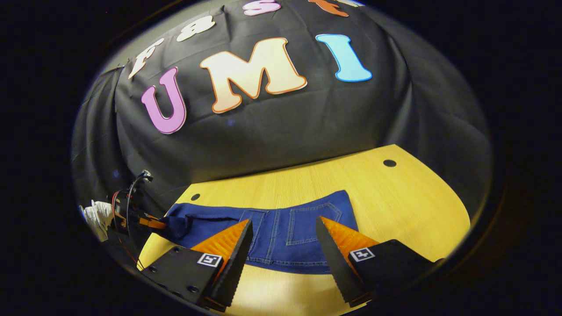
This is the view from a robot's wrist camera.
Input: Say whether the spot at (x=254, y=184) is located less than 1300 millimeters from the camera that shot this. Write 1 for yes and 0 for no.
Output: 1
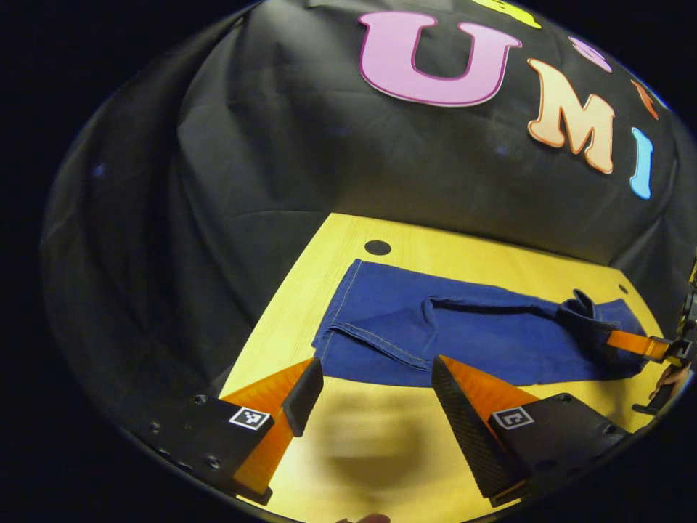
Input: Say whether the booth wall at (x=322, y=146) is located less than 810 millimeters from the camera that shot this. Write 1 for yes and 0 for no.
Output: 1
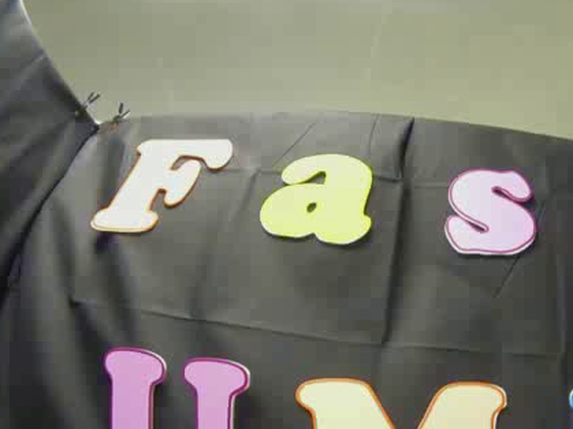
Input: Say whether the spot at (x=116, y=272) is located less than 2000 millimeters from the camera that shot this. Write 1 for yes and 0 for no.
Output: 1
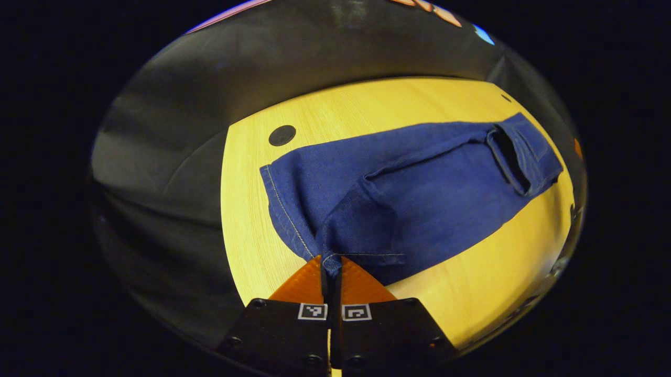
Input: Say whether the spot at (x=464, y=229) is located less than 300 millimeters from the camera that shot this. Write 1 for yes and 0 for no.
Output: 1
